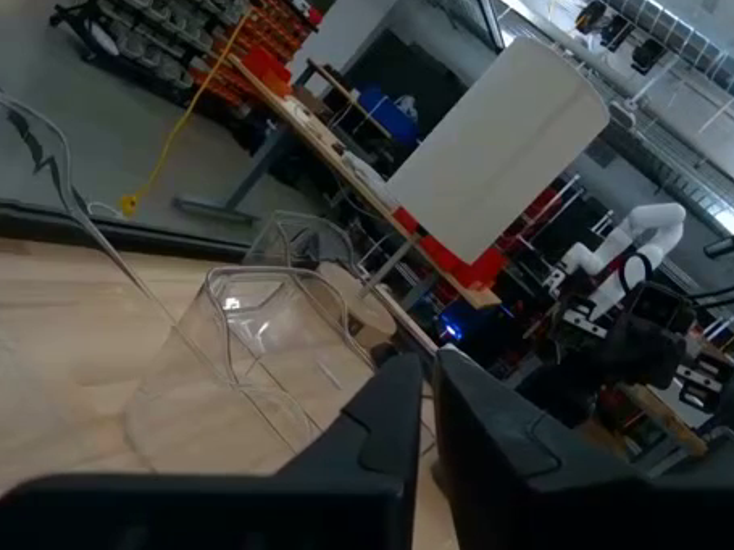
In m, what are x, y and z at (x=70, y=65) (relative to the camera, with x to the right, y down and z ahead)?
(-1.748, -1.235, 3.137)

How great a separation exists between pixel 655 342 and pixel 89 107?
3.150 metres

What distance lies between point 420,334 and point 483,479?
32.07 inches

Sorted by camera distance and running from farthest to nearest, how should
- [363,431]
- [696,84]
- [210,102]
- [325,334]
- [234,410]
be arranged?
[210,102], [696,84], [325,334], [234,410], [363,431]

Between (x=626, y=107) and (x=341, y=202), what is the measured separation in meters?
2.177

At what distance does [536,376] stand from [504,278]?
225.5 cm

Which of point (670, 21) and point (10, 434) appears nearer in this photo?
point (10, 434)

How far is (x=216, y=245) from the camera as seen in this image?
0.565 meters

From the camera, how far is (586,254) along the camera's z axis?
206.1cm

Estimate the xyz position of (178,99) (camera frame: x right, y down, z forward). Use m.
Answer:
(-1.376, -1.283, 3.873)

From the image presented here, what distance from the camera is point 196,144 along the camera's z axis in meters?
3.664

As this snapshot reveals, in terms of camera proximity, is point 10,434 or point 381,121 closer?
point 10,434

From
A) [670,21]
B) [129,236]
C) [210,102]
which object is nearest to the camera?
[129,236]

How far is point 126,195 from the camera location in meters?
2.416

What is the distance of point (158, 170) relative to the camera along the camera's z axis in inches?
113.48

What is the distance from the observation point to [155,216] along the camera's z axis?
245.1 cm

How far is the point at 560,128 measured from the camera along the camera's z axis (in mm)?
582

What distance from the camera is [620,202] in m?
3.897

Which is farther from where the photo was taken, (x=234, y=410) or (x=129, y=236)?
(x=129, y=236)

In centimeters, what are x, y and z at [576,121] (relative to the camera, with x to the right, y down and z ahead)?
(23.6, -17.2, 58.0)

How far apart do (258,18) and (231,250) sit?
359.5cm

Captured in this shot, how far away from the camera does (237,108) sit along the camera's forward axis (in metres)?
4.184

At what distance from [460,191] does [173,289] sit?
1.115ft
